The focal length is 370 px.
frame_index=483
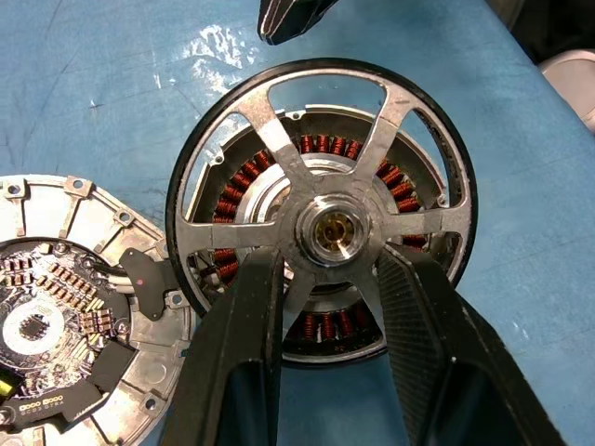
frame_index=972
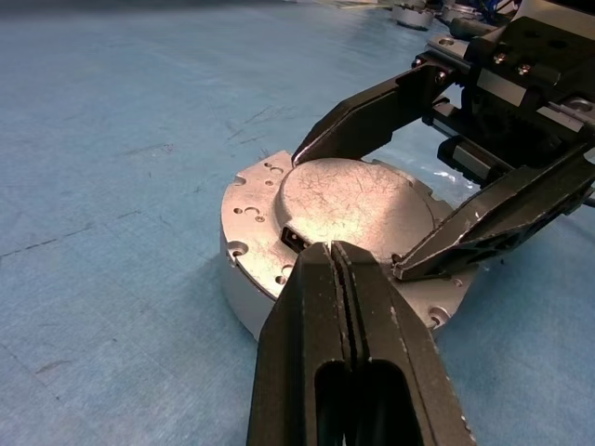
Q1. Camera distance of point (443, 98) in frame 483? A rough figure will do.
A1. Looks like 196 millimetres.

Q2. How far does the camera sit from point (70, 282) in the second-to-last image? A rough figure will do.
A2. I'd estimate 112 millimetres.

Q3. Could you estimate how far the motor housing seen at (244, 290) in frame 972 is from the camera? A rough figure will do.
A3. It's about 115 millimetres away.

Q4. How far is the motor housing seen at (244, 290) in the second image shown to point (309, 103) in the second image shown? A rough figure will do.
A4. My estimate is 254 millimetres.

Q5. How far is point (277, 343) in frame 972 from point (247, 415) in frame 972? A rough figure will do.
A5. Just about 59 millimetres.

